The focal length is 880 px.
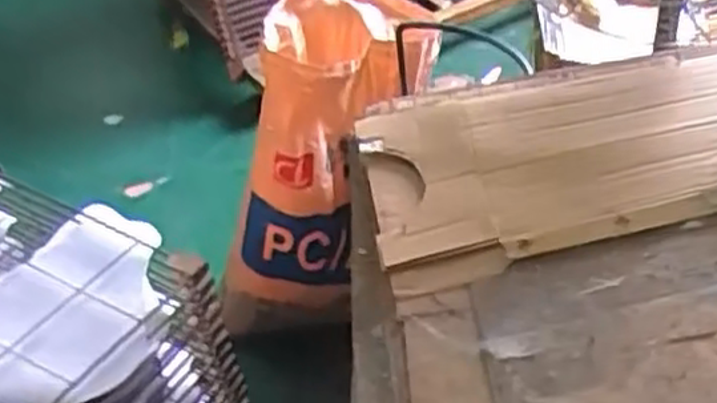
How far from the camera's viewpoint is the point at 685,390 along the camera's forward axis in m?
0.754

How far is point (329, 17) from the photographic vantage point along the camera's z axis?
1.719 m

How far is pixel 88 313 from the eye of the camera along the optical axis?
108.7cm

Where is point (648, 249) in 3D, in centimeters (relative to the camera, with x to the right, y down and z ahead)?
(30.2, 4.9, 88.1)

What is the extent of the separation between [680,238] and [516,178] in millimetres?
193

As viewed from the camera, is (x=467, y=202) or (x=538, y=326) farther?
(x=467, y=202)

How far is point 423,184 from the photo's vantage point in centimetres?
98.7

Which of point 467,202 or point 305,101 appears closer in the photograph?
point 467,202

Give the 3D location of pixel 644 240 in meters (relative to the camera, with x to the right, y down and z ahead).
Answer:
(0.301, 0.039, 0.890)

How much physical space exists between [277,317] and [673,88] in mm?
1025

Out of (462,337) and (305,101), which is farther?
(305,101)

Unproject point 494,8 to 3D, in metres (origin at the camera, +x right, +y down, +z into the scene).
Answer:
(0.445, -0.611, 2.852)

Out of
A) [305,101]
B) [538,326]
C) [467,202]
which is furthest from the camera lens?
[305,101]

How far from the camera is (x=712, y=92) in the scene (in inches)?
40.39

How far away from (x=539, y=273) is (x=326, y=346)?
0.972 metres

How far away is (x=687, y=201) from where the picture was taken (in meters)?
0.903

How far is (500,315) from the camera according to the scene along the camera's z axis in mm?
866

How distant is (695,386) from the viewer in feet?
2.480

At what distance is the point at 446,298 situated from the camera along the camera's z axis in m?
0.892

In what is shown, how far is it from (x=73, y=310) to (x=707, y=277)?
0.724 metres

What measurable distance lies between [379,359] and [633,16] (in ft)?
4.614

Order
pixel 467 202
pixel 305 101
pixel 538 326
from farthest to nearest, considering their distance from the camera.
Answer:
pixel 305 101
pixel 467 202
pixel 538 326

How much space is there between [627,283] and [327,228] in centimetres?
82.6
